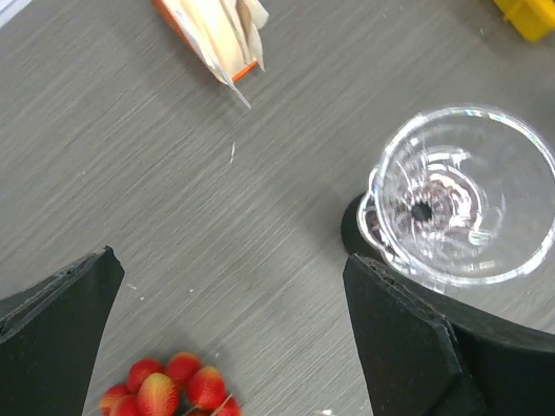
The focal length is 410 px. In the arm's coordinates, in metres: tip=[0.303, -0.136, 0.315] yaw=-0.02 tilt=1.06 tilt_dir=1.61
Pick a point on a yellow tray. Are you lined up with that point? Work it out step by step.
Yellow tray: pixel (536, 11)
Going straight down, the gripper lands at: (265, 278)
Offset right in the image: about 0.272 m
Offset up in the image: about 0.254 m
Image right, in the arm's axes = (cos(yaw), sin(yaw)) = (cos(-0.02), sin(-0.02)) = (1.000, -0.020)
Image up, in the arm's axes = (-sin(yaw), cos(yaw)) = (0.020, 1.000)
Move = offset right * image right + offset up * image up = 0.272 * (1.000, -0.020) + 0.254 * (0.020, 1.000) = (0.277, 0.249) m
Goal = tip + move = (0.303, -0.136) + (0.277, 0.249) = (0.580, 0.113) m
Length of the move = sqrt(0.277^2 + 0.249^2) = 0.372 m
Lined up (within 0.02 m)? 0.372 >= 0.02, so no
